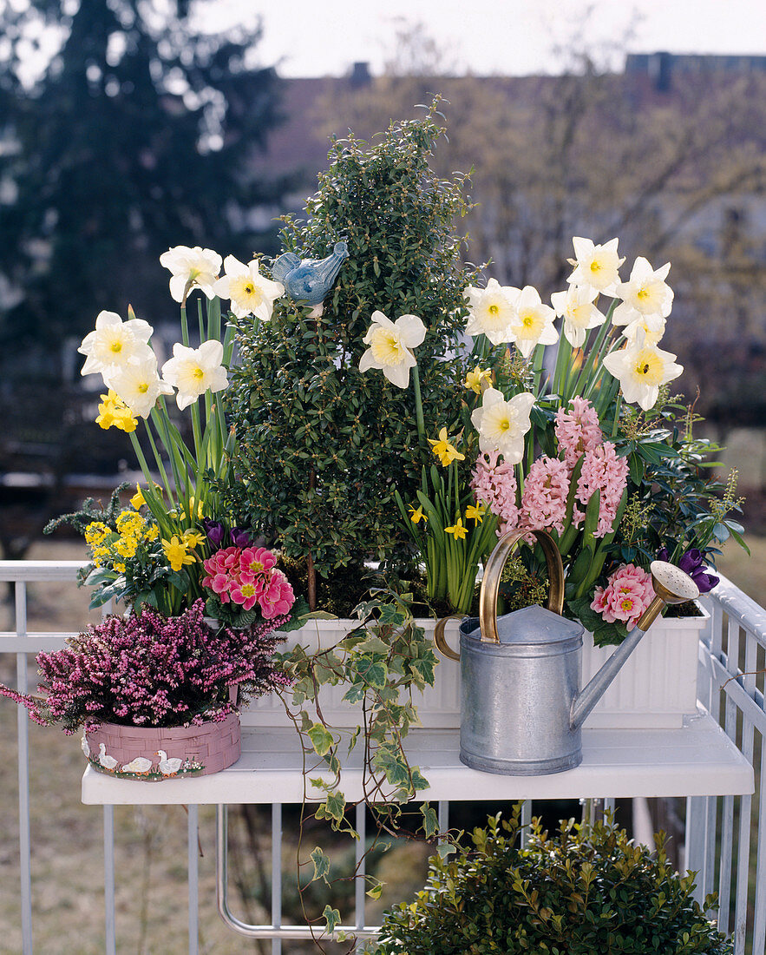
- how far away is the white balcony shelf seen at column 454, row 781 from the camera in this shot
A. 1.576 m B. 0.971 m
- A
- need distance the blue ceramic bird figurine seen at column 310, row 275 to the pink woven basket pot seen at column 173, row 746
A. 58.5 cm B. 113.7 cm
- A
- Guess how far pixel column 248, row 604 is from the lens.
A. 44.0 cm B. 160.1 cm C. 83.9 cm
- B
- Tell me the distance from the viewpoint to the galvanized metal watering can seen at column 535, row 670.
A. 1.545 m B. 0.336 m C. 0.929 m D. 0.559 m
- A
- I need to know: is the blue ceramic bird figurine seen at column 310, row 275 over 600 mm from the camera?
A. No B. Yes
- B
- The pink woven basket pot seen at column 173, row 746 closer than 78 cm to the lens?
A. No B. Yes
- A
